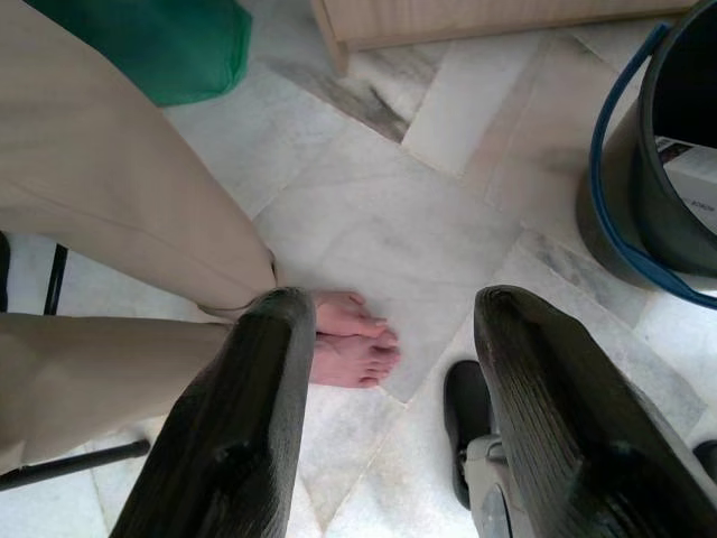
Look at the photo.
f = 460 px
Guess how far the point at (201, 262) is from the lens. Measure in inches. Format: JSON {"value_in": 15.5}
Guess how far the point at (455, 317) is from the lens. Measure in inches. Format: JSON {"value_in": 26.2}
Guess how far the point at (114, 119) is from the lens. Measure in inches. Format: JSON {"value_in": 10.2}
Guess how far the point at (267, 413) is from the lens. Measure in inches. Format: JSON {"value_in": 2.4}
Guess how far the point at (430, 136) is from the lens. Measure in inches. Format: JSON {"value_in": 28.2}
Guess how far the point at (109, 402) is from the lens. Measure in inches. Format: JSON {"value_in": 13.9}
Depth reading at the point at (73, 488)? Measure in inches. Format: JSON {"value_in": 29.0}
